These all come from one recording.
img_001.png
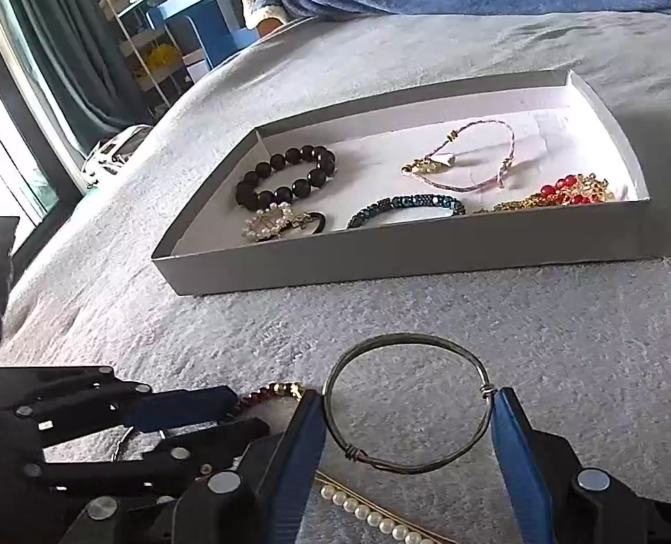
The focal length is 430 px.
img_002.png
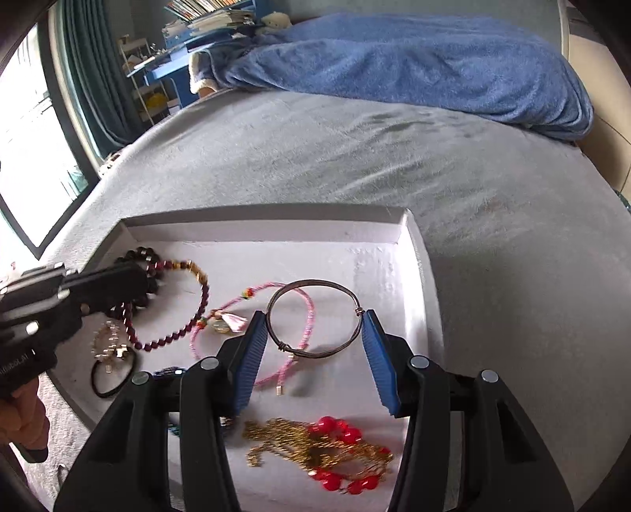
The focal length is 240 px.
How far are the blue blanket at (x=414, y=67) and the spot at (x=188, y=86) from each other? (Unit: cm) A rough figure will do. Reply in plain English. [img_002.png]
The direct distance between the blue blanket at (x=414, y=67) and the spot at (x=188, y=86) works out to 164 cm.
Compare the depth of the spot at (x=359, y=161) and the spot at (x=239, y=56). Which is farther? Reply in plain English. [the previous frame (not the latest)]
Of the two, the spot at (x=359, y=161) and the spot at (x=239, y=56), the farther is the spot at (x=239, y=56).
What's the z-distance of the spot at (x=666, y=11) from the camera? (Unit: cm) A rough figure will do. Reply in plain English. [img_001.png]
The camera sees the spot at (x=666, y=11) at a depth of 52 cm.
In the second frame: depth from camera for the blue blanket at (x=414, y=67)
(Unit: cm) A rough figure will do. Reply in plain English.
Measured from the camera, the blue blanket at (x=414, y=67) is 47 cm away.
